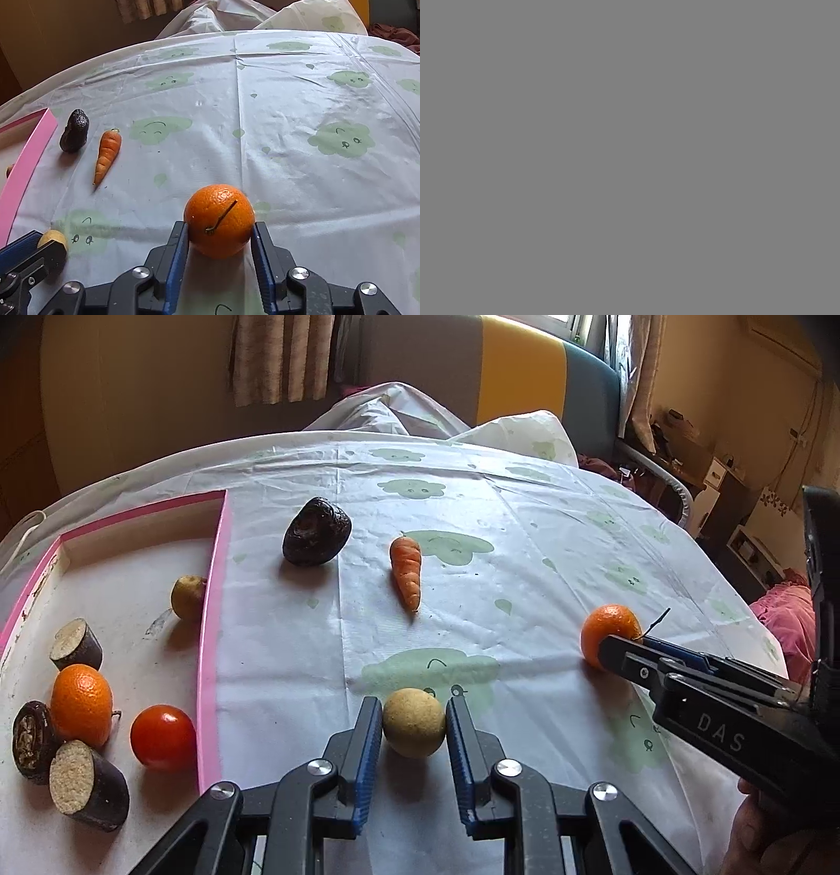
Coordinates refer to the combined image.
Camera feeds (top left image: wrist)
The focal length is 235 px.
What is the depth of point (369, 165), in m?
0.161
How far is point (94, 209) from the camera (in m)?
0.171
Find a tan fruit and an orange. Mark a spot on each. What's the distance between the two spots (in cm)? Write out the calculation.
Tan fruit: pixel (55, 237), depth ≈ 13.2 cm
Orange: pixel (219, 211), depth ≈ 11.7 cm
Difference in the image plane ≈ 12.0 cm
Depth difference = 13.2 - 11.7 = 1.5 cm
Straight-line distance = sqrt(difference in the image plane^2 + depth difference^2) = sqrt(12.0^2 + 1.5^2) = 12.1 cm
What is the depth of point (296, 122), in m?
0.205
